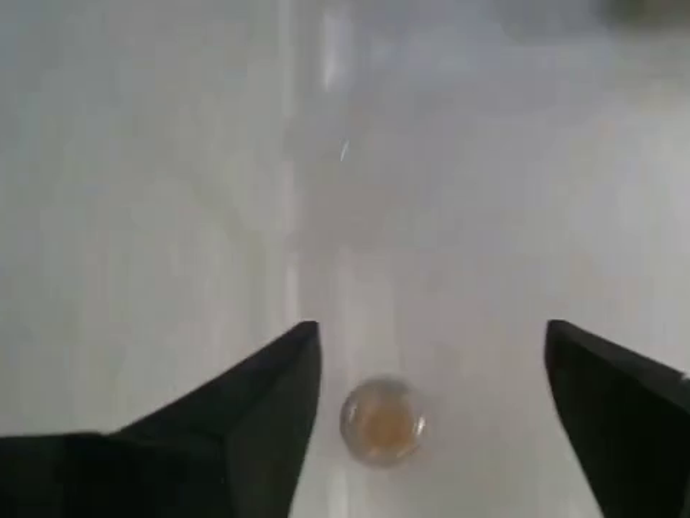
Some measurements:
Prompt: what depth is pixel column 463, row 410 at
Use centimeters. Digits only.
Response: 26.7

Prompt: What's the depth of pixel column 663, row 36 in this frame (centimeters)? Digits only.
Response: 33.9

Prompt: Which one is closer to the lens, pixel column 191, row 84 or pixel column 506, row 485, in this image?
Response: pixel column 506, row 485

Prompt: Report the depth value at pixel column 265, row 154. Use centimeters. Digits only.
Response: 33.9

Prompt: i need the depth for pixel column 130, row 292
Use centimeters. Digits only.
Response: 31.4

